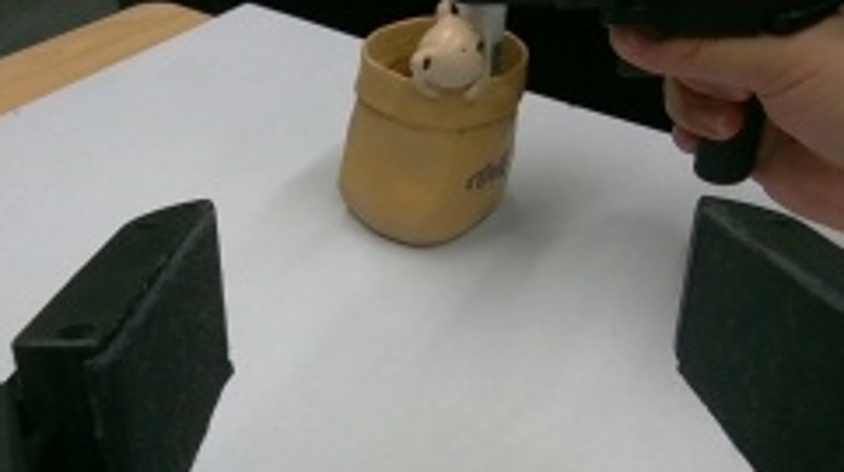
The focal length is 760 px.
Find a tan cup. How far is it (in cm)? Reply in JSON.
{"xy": [425, 159], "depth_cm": 31.7}
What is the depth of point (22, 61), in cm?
50.2
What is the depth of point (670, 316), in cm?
32.1
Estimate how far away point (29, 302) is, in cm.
30.7
